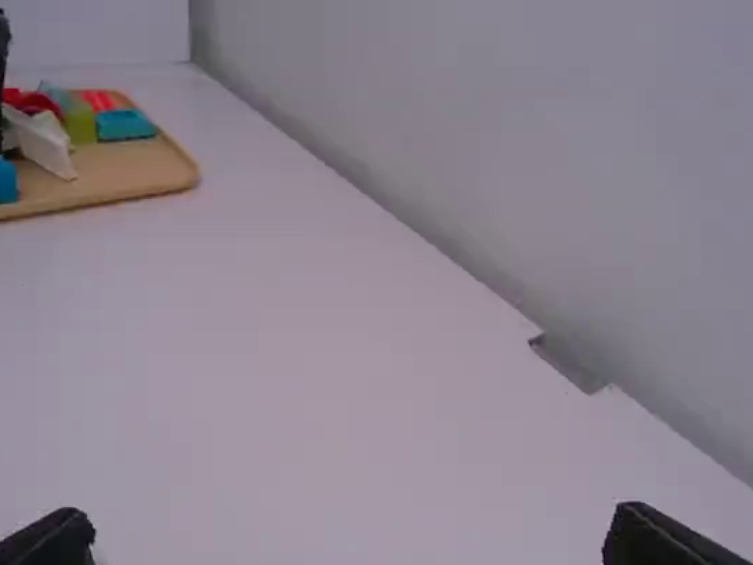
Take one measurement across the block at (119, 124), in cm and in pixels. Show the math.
Physical span ≈ 5.6 cm
Opposite edges: (97, 126), (151, 123)
Span in the image = sqrt((151 - 97)^2 + (126 - 123)^2) = 54 px
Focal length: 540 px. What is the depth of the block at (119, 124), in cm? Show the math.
Depth = focal length * physical span / span in the image = 540 * 5.6 / 54 = 56.0 cm
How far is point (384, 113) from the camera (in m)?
0.570
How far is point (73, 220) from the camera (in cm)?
47.1
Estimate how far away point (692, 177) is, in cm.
35.7
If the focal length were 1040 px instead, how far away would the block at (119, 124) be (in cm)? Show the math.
Depth = focal length * physical span / span in the image = 1040 * 5.6 / 54 = 107.9 cm
